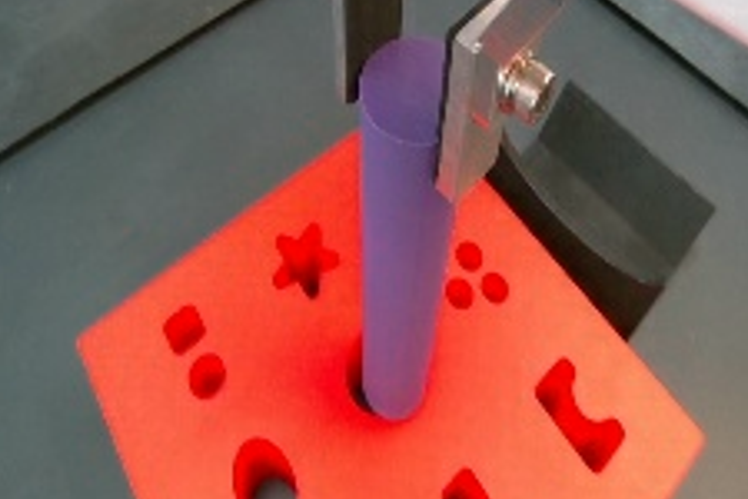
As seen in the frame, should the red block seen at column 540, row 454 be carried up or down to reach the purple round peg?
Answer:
up
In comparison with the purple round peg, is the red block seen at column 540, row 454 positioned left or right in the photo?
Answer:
right
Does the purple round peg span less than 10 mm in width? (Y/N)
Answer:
N
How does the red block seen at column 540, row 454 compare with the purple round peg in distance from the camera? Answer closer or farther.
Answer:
farther
